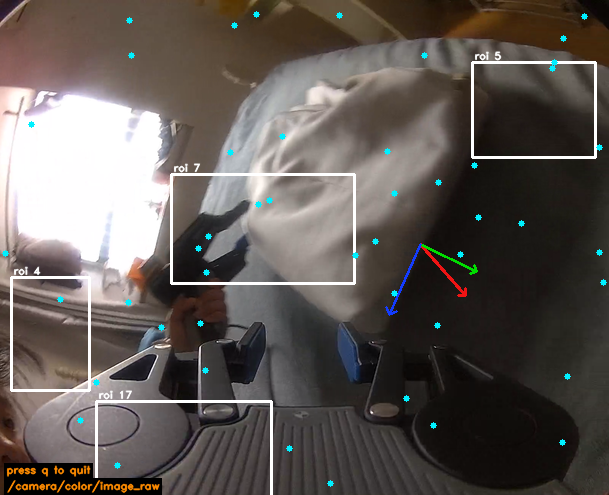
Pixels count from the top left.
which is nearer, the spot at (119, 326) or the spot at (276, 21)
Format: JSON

{"value": "spot at (276, 21)"}

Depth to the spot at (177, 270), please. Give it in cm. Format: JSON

{"value_cm": 36.1}

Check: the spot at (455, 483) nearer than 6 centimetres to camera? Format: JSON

{"value": true}

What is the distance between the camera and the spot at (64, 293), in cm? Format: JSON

{"value_cm": 164.7}

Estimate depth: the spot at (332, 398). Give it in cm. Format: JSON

{"value_cm": 28.0}

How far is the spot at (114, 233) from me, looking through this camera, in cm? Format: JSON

{"value_cm": 220.0}

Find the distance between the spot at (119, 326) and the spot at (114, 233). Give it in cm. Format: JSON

{"value_cm": 96.2}

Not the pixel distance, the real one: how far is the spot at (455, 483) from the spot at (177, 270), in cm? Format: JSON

{"value_cm": 38.5}

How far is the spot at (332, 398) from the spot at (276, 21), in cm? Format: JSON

{"value_cm": 158.9}

